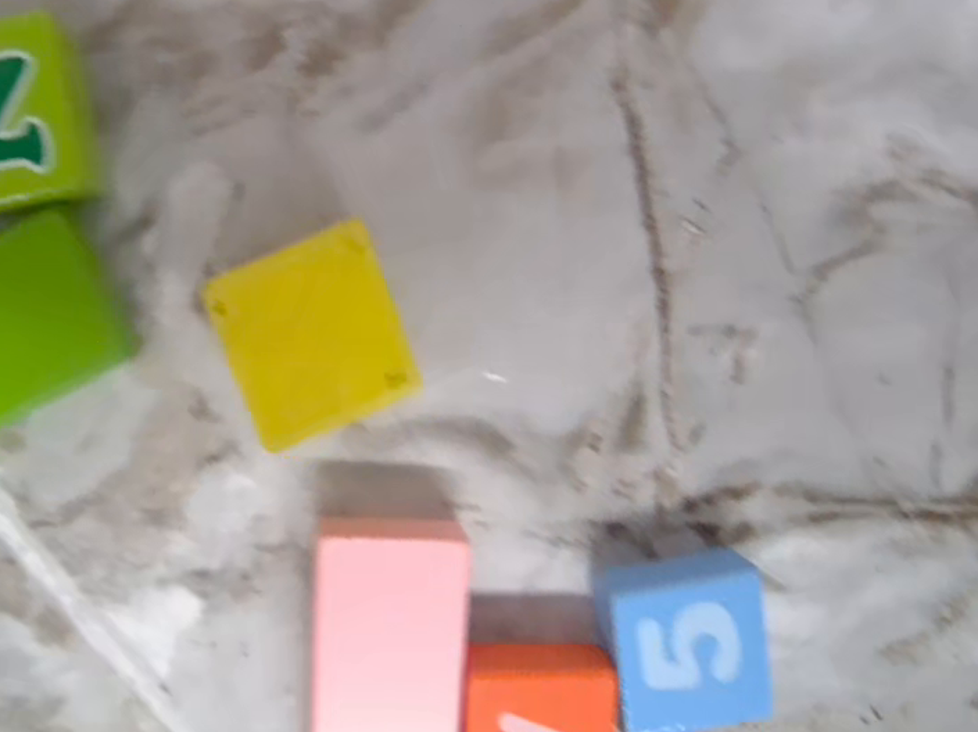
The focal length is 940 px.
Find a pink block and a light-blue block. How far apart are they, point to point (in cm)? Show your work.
Pink block: at (389, 595), depth ≈ 17.7 cm
Light-blue block: at (684, 607), depth ≈ 18.1 cm
Offset in the image plane ≈ 5.7 cm
Depth offset = 18.1 - 17.7 = 0.4 cm
Distance = √(offset in the image plane² + depth offset²) = √(5.7² + 0.4²) = 5.7 cm
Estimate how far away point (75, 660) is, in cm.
19.0
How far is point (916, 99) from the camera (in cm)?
18.7
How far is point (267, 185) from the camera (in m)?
0.181
